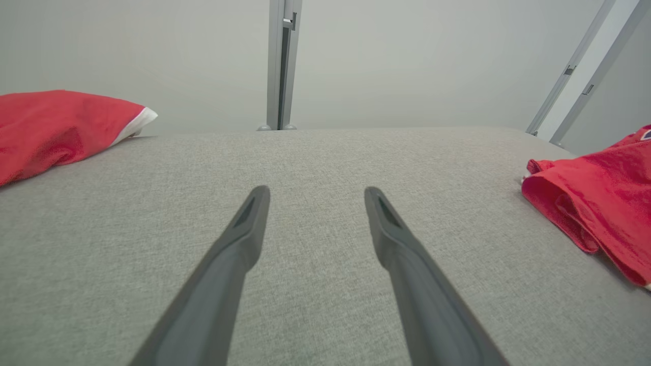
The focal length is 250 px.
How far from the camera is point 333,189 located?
250 mm

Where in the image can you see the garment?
(600, 203)

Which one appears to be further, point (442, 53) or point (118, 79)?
point (442, 53)

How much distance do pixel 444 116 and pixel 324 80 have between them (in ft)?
1.503

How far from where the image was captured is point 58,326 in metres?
0.124

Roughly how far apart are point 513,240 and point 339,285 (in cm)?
17.6

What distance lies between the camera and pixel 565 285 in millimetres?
194

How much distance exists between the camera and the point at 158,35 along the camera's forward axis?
1.556 ft

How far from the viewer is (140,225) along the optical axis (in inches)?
7.30

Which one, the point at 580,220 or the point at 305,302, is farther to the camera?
the point at 580,220

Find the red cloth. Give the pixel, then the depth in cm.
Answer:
(56, 126), 22.8 cm

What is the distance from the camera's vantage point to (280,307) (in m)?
0.150

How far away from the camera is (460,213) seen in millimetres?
246

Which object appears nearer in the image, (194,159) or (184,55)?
(194,159)

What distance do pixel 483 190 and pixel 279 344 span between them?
269 millimetres

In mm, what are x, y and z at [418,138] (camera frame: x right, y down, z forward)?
(159, -65, 421)

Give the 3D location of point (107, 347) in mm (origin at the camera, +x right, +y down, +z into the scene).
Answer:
(-112, 88, 121)

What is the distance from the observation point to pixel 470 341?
5.2cm

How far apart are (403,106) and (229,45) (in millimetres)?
509
